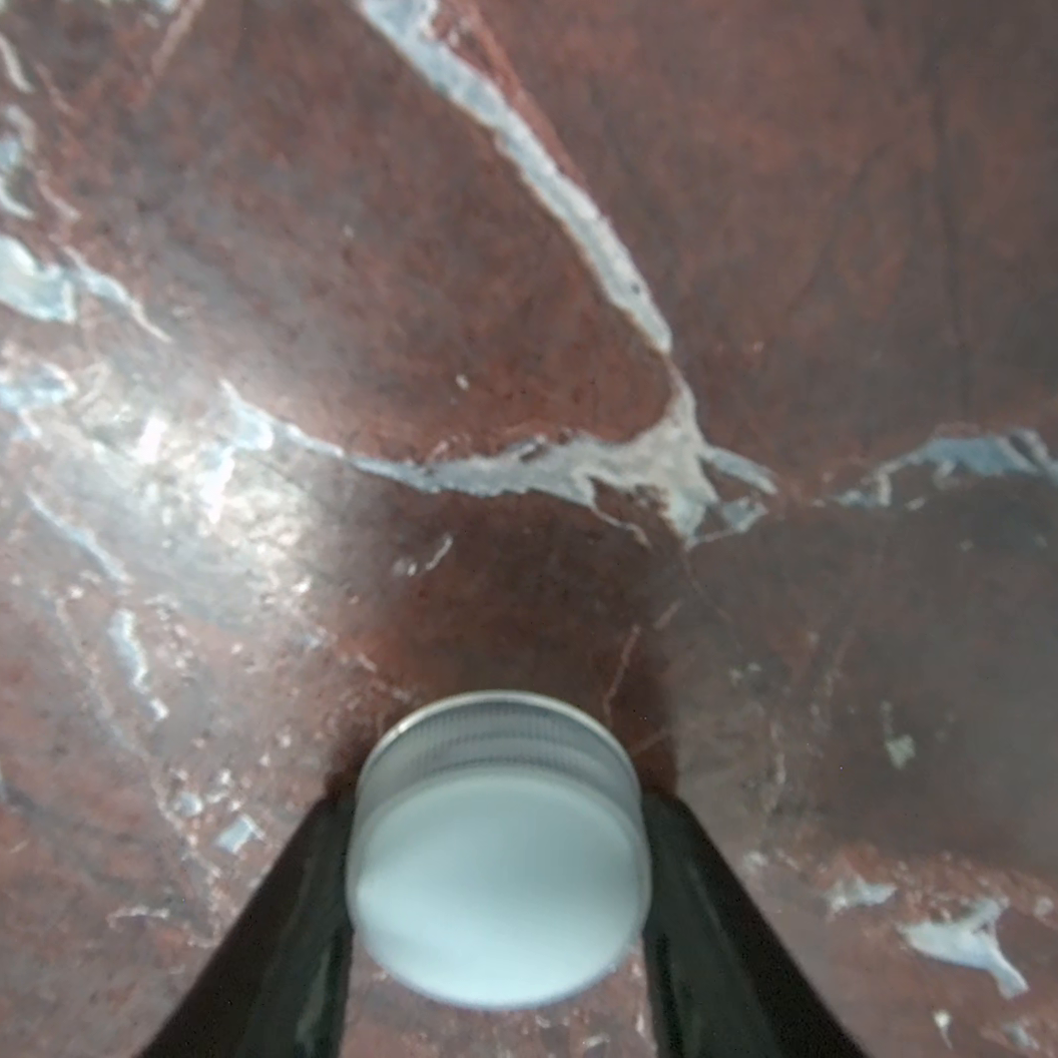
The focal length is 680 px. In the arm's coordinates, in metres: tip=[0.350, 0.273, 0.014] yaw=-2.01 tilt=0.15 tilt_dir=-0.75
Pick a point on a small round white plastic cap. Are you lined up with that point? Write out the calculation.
Small round white plastic cap: pixel (501, 855)
Where the gripper would land: (505, 832)
Gap right in the image ≈ -0.001 m
Gap up in the image ≈ 0.009 m, ignoring height (the point only appears below the landing spot because of the viewpoint)
Image right, in the arm's axes = (cos(yaw), sin(yaw)) = (cos(-2.01), sin(-2.01)) = (-0.425, -0.905)
Image up, in the arm's axes = (-sin(yaw), cos(yaw)) = (0.905, -0.425)
Move = gap right × image right + gap up × image up = -0.001 × (-0.425, -0.905) + 0.009 × (0.905, -0.425) = (0.009, -0.003) m
New position = tip + move = (0.350, 0.273) + (0.009, -0.003) = (0.359, 0.270) m
Length of the move = √(0.009² + (-0.003)²) = 0.009 m
Lined up (within 0.02 m)? 0.009 < 0.02, so yes
